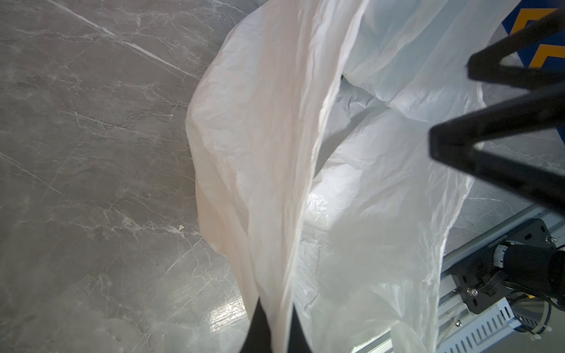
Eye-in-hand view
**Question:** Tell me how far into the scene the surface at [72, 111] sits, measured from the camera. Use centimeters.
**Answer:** 27.8 centimeters.

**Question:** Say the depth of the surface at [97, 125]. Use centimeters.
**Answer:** 27.9 centimeters.

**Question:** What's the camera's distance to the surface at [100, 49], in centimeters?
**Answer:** 29.6 centimeters.

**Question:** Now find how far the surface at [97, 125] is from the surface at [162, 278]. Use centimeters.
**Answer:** 22.0 centimeters.

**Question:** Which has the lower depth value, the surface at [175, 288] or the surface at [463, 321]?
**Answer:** The surface at [175, 288].

